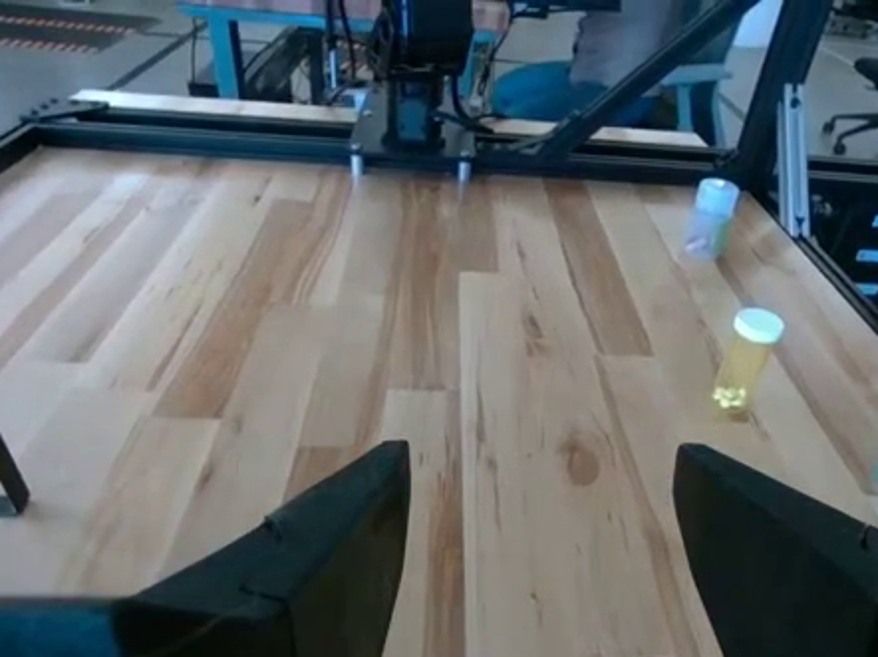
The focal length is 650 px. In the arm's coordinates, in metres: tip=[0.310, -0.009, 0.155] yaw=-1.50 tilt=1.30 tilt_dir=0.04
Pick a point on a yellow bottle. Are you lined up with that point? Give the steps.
Yellow bottle: at (759, 326)
Going straight down, the gripper lands: below the image
Error right in the image ≈ 0.149 m
Error up in the image ≈ 0.231 m
Image right, in the arm's axes = (cos(yaw), sin(yaw)) = (cos(-1.50), sin(-1.50)) = (0.071, -0.997)
Image up, in the arm's axes = (-sin(yaw), cos(yaw)) = (0.997, 0.071)
Move = error right · image right + error up · image up = 0.149 · (0.071, -0.997) + 0.231 · (0.997, 0.071) = (0.241, -0.132) m
Goal = tip + move = (0.310, -0.009) + (0.241, -0.132) = (0.551, -0.141) m
Length of the move = √(0.241² + (-0.132)²) = 0.275 m
Lined up (within 0.02 m)? 0.275 ≥ 0.02, so no
